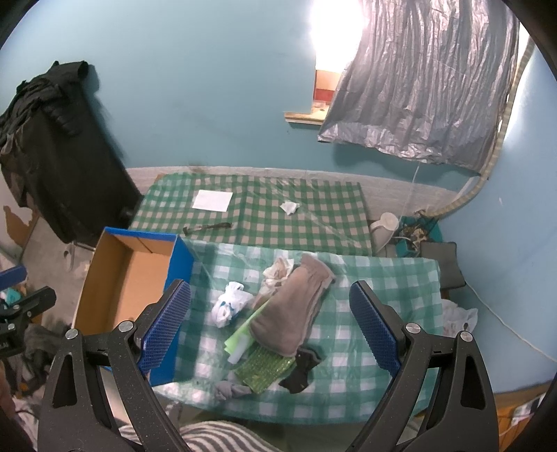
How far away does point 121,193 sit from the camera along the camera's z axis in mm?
1124

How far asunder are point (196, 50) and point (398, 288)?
0.98 m

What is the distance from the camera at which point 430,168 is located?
86.9cm

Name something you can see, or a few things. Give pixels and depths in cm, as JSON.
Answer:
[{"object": "grey sock", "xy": [230, 389], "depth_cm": 30.8}, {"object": "white paper", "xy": [213, 201], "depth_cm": 101.9}, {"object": "green sponge cloth", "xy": [265, 369], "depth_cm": 34.5}, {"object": "crumpled tissue", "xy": [290, 208], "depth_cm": 96.8}, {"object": "cream cloth", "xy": [279, 269], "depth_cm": 42.4}, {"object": "grey-brown cloth", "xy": [296, 306], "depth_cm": 37.8}]

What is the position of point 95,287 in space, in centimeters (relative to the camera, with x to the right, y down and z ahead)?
(-41.0, 14.8, 36.7)

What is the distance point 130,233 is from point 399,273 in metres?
0.65

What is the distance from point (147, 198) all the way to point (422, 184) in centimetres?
152.8

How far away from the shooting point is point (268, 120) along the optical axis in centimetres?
81.7

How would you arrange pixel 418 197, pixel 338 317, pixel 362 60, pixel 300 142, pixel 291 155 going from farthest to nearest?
pixel 418 197 → pixel 291 155 → pixel 300 142 → pixel 362 60 → pixel 338 317

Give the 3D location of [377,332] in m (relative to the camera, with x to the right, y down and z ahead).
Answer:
(0.047, 0.047, 0.077)

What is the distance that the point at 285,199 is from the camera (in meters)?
1.00

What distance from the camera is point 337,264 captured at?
0.48 metres

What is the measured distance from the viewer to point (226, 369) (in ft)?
1.16

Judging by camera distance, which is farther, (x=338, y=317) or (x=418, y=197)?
(x=418, y=197)

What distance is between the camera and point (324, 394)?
31.7 cm

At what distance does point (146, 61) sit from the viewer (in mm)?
563

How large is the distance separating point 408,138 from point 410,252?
0.73m

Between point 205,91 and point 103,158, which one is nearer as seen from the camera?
point 205,91
